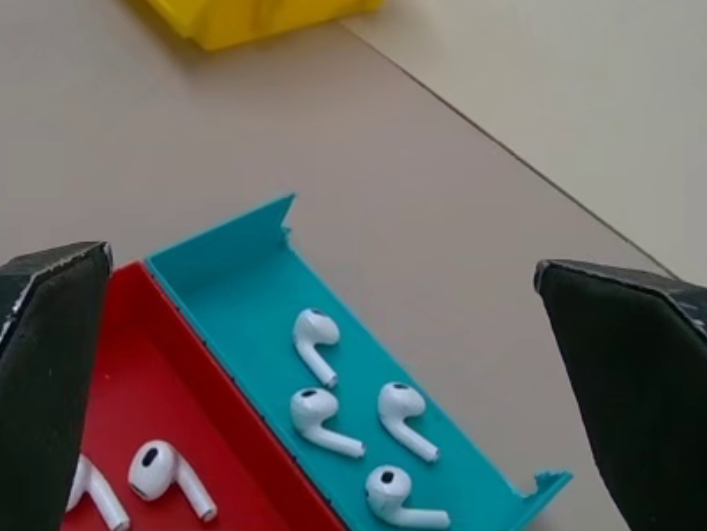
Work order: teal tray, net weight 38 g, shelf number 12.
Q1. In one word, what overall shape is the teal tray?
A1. Rectangular

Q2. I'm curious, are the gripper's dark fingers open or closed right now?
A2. They are open.

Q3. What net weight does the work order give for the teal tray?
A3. The work order gives a net weight of 38 g.

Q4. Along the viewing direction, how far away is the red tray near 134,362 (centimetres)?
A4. Looks like 24.0 cm.

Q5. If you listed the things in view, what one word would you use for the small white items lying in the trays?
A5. Earbuds

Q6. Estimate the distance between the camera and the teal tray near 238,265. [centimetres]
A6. Maybe 27.8 cm.

